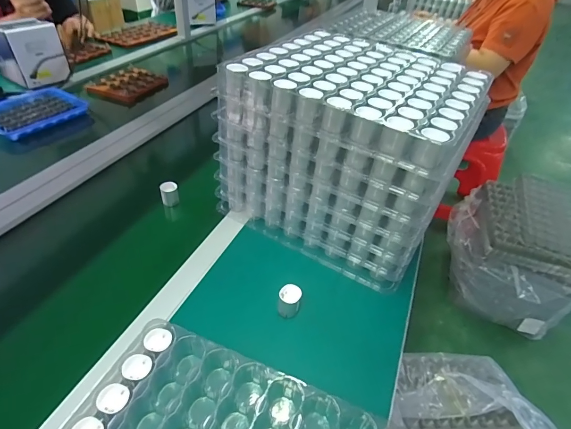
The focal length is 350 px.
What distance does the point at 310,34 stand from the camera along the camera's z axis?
0.665m

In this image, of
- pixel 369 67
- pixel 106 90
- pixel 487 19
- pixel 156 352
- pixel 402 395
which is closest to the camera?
pixel 156 352

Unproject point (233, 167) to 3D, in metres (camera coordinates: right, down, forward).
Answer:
(-0.086, -0.079, 0.592)

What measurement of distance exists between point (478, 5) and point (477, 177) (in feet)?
2.380

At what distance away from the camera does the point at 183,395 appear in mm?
365

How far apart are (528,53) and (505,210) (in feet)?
1.922

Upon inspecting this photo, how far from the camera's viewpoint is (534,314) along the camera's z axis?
1.272 metres

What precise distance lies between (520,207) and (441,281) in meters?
0.425

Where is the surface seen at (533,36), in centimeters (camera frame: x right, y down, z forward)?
(87.3, -62.5, 124.5)

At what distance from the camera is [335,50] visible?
0.598 m

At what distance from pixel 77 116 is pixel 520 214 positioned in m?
1.431

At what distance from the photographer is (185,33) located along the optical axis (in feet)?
5.000

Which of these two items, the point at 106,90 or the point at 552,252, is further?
the point at 552,252

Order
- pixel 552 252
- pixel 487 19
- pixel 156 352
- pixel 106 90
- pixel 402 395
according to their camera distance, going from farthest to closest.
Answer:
1. pixel 487 19
2. pixel 552 252
3. pixel 106 90
4. pixel 402 395
5. pixel 156 352

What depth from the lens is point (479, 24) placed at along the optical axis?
1.361 metres

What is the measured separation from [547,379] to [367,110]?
4.635ft

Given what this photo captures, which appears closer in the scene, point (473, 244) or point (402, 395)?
point (402, 395)

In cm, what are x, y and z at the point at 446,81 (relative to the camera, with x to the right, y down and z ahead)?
(24.0, -19.8, 52.8)

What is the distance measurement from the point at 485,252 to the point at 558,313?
1.077 ft

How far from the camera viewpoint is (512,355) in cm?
136.8

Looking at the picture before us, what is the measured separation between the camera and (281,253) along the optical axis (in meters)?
0.583

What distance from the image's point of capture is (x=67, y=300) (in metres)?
0.566

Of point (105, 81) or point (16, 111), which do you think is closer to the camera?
point (16, 111)
